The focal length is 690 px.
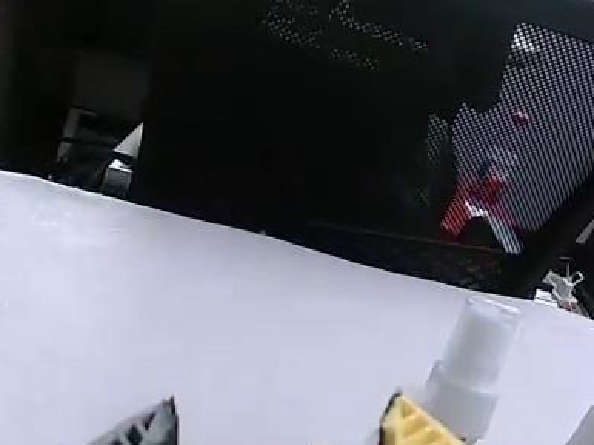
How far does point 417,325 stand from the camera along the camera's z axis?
1.856 ft

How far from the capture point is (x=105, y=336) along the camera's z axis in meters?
0.456

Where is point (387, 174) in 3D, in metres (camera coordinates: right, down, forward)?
(0.100, -0.053, 0.796)

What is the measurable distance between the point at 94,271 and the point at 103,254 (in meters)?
0.026

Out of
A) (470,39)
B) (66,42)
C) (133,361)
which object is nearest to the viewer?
(133,361)

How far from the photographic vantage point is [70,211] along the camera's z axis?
57.5 cm

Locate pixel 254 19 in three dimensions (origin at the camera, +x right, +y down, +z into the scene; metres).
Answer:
(-0.042, -0.199, 0.698)

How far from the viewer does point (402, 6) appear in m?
0.683

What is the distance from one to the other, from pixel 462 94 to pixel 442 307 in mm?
247

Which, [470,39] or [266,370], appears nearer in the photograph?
[266,370]

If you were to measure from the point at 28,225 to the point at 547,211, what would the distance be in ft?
1.851

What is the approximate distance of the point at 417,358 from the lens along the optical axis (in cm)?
52.9

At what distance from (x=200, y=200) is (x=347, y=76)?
229mm

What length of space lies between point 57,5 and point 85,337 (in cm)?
182.5

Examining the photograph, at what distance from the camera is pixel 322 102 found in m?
0.747

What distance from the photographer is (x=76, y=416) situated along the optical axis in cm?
38.8

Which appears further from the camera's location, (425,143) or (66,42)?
(66,42)

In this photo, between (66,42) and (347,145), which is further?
(66,42)

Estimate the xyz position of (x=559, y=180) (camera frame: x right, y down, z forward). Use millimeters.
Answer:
(283, -44, 791)

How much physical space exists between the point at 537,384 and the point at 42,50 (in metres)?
1.931

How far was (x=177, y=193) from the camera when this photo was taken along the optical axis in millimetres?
825

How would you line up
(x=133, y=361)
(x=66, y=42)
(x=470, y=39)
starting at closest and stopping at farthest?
(x=133, y=361) < (x=470, y=39) < (x=66, y=42)

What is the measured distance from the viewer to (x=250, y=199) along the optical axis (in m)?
0.826
